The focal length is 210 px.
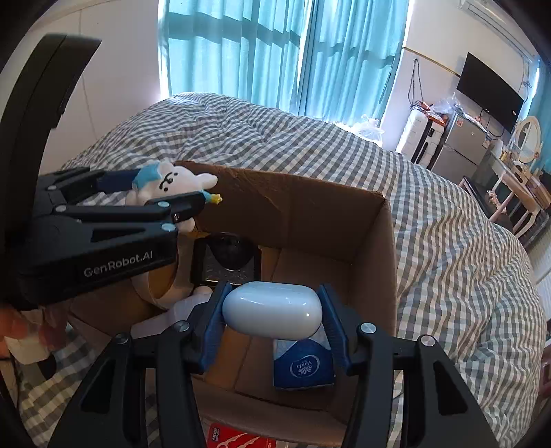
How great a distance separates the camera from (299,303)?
0.089m

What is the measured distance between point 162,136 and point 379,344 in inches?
16.49

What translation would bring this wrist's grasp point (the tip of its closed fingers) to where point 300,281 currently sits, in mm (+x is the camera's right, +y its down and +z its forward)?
(26, 18, 97)

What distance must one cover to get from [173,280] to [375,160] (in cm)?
41.2

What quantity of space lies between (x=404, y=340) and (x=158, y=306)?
0.642ft

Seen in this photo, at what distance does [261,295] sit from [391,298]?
0.268 ft

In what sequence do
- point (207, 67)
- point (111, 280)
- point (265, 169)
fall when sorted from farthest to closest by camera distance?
point (207, 67) → point (265, 169) → point (111, 280)

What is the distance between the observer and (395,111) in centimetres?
153.2

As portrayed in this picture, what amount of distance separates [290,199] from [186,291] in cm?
13.7

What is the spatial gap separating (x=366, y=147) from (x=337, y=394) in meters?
0.451

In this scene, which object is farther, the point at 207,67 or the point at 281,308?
the point at 207,67

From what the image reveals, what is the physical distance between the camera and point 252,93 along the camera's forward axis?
4.252 ft

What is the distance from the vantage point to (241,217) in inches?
8.93

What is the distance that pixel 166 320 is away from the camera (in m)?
0.163

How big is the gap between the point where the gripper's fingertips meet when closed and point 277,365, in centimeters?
8.3

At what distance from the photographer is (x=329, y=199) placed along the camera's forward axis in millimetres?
182

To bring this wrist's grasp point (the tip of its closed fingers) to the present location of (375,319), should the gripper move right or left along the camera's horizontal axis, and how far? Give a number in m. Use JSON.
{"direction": "right", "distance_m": 0.068}

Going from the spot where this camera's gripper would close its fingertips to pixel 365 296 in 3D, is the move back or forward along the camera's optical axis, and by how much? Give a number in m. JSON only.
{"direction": "forward", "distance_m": 0.034}

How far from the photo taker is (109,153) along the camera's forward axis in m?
0.271

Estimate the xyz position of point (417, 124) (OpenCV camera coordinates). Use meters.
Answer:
(1.087, -0.818, 1.202)

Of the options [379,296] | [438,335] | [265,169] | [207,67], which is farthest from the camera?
[207,67]

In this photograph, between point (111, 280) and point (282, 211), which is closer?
point (111, 280)

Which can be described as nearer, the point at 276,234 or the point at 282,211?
the point at 282,211

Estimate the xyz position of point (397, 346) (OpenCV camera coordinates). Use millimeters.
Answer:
(48, 45, 64)

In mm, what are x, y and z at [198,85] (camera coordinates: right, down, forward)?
(-415, -788, 894)

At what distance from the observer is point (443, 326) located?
0.576 feet

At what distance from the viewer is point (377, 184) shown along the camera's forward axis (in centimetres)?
33.7
